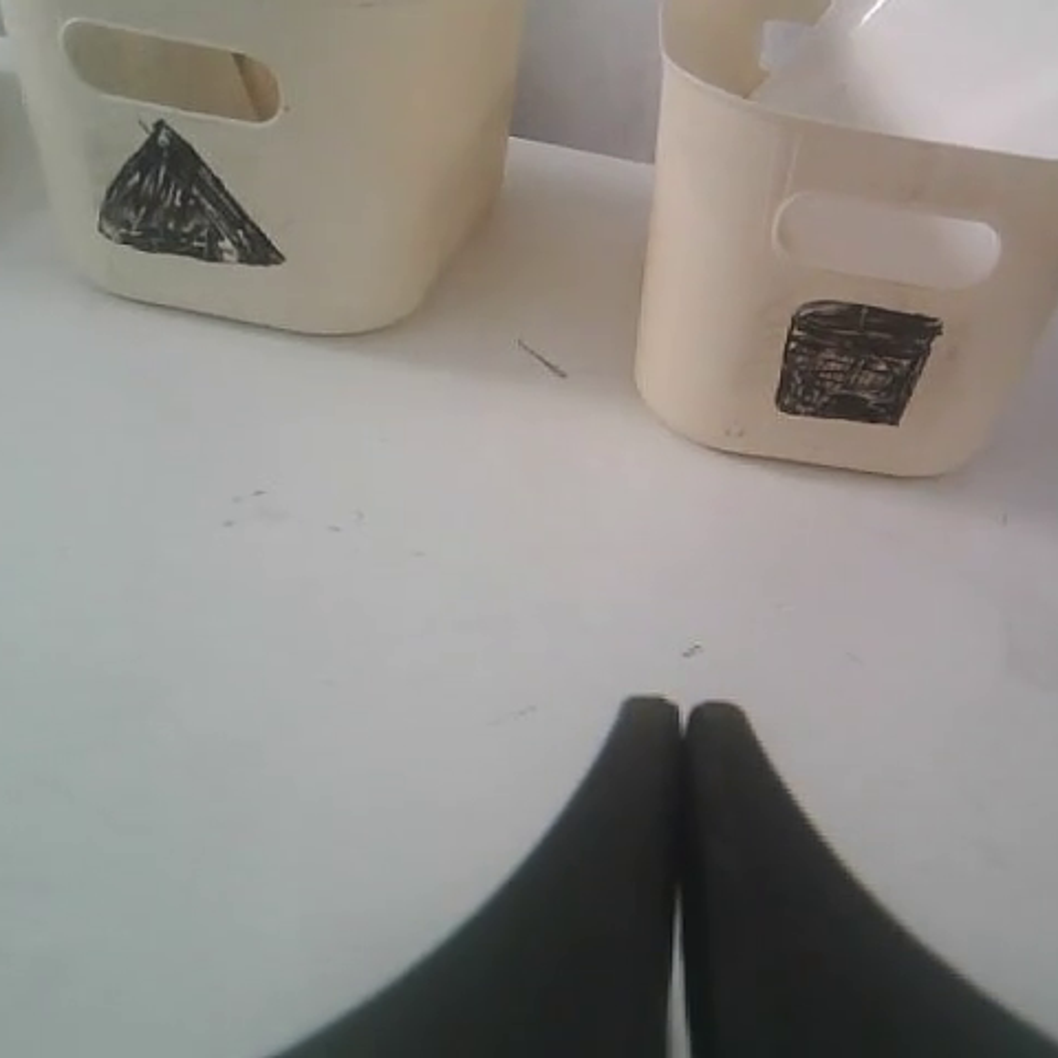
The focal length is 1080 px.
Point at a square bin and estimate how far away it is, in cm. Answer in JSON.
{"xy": [862, 331], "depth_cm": 40.7}
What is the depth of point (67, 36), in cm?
40.3
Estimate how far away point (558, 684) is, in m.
0.347
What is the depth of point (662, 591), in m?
0.390
